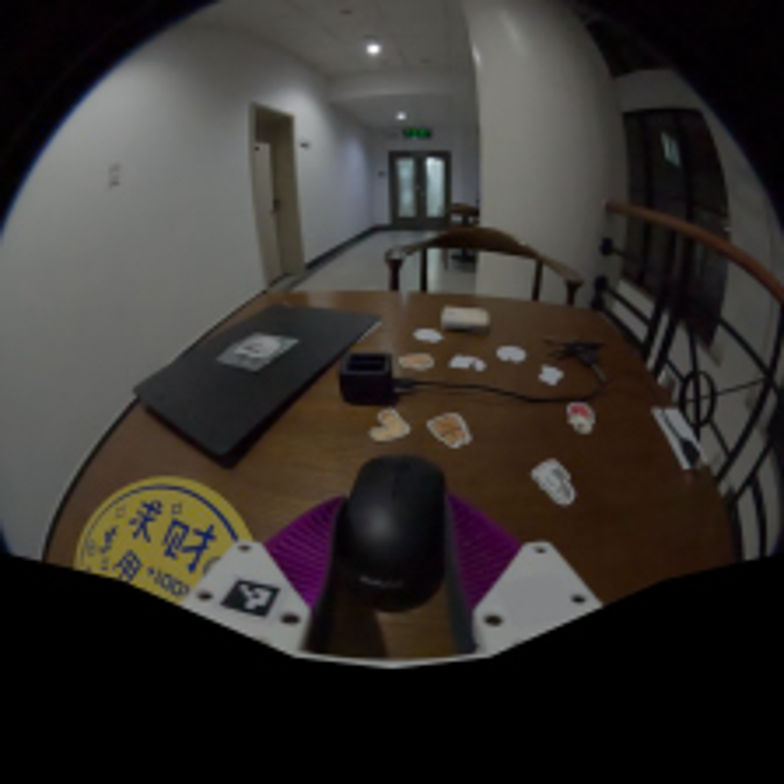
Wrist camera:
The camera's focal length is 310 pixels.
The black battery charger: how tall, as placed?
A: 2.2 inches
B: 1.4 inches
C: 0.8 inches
B: 1.4 inches
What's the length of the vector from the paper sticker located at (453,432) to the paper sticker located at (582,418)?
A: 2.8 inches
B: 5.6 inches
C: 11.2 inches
B: 5.6 inches
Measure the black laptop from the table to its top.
0.8 inches
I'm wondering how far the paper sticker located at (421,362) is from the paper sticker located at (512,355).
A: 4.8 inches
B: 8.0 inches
A: 4.8 inches
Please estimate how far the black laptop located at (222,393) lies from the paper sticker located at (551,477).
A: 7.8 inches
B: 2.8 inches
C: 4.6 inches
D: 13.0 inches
D: 13.0 inches
